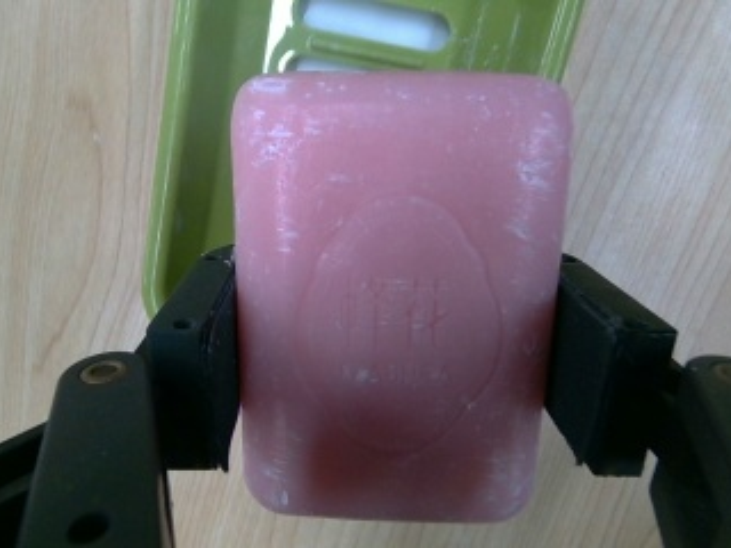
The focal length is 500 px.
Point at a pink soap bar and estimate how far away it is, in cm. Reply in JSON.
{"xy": [403, 165], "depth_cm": 7.0}
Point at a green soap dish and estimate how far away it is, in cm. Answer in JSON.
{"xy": [241, 39], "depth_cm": 14.1}
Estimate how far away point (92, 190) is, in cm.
16.4
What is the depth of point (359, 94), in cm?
7.0
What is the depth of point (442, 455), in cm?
8.0
